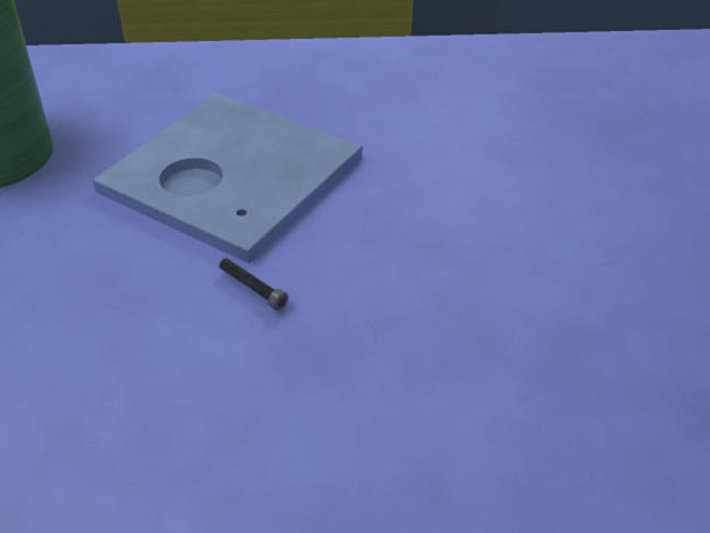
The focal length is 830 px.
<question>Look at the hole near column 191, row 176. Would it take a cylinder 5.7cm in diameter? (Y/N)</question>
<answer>N</answer>
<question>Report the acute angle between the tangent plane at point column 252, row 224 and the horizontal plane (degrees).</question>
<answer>0 degrees</answer>
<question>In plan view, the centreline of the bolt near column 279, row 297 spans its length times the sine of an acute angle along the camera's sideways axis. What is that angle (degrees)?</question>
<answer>50 degrees</answer>
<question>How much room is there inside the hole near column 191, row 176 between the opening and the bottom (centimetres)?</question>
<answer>0.7cm</answer>
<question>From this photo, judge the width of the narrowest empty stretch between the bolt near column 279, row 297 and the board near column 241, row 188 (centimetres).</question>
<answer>0.7cm</answer>
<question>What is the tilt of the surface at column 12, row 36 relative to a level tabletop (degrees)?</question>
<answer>90 degrees</answer>
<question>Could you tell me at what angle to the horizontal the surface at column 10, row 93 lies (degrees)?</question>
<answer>90 degrees</answer>
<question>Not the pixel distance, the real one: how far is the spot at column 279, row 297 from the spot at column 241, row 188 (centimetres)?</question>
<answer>8.2cm</answer>
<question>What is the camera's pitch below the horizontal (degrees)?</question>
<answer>43 degrees</answer>
